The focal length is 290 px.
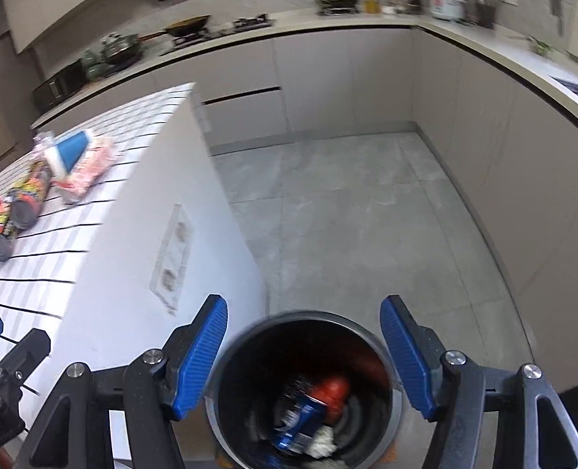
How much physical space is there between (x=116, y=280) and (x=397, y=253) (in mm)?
1098

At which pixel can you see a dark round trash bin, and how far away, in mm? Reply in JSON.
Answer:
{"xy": [302, 398], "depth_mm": 420}

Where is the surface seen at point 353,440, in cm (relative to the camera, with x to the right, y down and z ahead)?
(10.8, 36.7, 40.0)

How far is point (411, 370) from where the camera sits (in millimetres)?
76

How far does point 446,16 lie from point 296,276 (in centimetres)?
172.1

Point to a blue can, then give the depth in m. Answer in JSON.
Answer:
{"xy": [302, 421], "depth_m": 0.387}

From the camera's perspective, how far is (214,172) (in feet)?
2.30

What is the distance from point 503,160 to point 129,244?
1160mm

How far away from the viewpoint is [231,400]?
350mm

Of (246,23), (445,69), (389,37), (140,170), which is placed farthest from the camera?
(246,23)

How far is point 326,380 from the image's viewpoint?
47.5 centimetres

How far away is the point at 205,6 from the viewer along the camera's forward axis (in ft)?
4.89

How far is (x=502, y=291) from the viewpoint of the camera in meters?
0.93

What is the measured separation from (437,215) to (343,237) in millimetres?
485

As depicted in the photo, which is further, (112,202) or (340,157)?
(340,157)

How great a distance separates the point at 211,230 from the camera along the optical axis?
0.65 meters

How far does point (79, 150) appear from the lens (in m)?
0.33

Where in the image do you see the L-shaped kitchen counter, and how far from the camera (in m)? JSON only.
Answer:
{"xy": [509, 44], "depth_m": 0.766}

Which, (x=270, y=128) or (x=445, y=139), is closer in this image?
(x=445, y=139)

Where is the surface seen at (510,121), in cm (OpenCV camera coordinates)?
(77.1, -39.4, 71.7)
